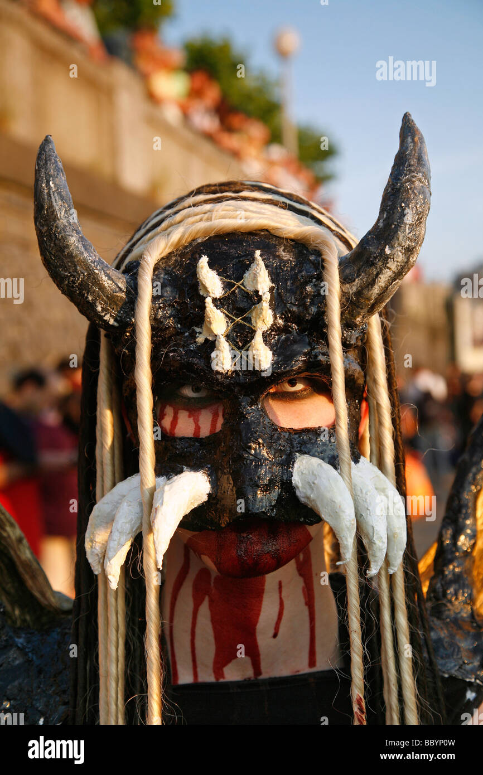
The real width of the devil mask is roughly 16.8 cm.
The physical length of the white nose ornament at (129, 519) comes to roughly 9.1 cm.
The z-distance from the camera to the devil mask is 63.5 cm.
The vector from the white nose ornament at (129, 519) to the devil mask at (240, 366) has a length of 12.1 cm.
